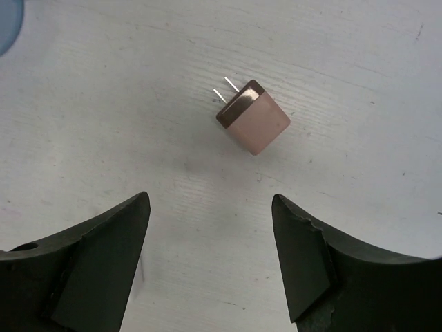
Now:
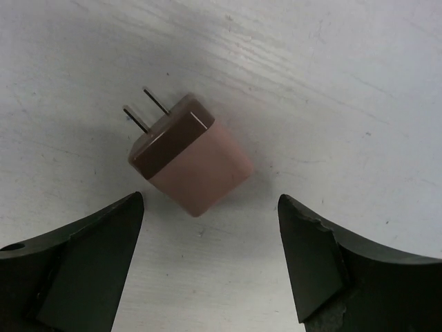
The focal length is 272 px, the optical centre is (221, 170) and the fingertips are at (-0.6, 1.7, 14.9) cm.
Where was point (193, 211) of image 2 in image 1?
[253, 152]
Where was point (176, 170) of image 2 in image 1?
[241, 123]
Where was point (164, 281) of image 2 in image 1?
[233, 220]
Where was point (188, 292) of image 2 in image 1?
[251, 232]
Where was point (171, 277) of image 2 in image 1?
[238, 217]
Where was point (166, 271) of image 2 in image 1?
[235, 211]
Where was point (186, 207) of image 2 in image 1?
[248, 148]
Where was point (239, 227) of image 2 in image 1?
[287, 176]
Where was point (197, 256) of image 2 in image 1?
[257, 200]
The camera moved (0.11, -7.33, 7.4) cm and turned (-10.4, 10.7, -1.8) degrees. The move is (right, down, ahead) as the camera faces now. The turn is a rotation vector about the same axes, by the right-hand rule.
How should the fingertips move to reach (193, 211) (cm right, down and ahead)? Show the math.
In image 1: (253, 152)
Lens distortion: small
Corrected for the turn = (253, 152) rotated by (10.4, -10.7, 1.8) degrees = (203, 102)
Shift in y = 102 - 211 = -109 px
Pixels from centre = 102 - 170 = -68 px
Depth = (focal length * move down - pixels from centre * move ahead) / shift = (272 * (-7.33) - (-68) * 7.4) / (-109) = (-1993.76 - (-503.2)) / (-109) = -1490.56 / (-109) = 13.7 cm
Right of the camera = (x - centre x) * depth / focal length = (193 - 221) * 13.7 / 272 = -1.4 cm
Down from the camera = (y - centre y) * depth / focal length = (211 - 170) * 13.7 / 272 = 2.1 cm
Offset = (right, down, depth) - fingertips = (-1.4, 2.1, 13.7) - (-0.6, 1.7, 14.9) = (-0.8, 0.4, -1.2) cm
Between the fingers? yes
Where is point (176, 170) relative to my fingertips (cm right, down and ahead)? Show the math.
In image 1: (241, 123)
Lens distortion: small
Corrected for the turn = (241, 123) rotated by (10.4, -10.7, 1.8) degrees = (192, 69)
Shift in y = 69 - 170 = -101 px
Pixels from centre = 69 - 170 = -101 px
Depth = (focal length * move down - pixels from centre * move ahead) / shift = (272 * (-7.33) - (-101) * 7.4) / (-101) = (-1993.76 - (-747.4)) / (-101) = -1246.36 / (-101) = 12.3 cm
Right of the camera = (x - centre x) * depth / focal length = (176 - 221) * 12.3 / 272 = -2.0 cm
Down from the camera = (y - centre y) * depth / focal length = (170 - 170) * 12.3 / 272 = 0.0 cm
Offset = (right, down, depth) - fingertips = (-2.0, 0.0, 12.3) - (-0.6, 1.7, 14.9) = (-1.4, -1.7, -2.6) cm
Between the fingers? no
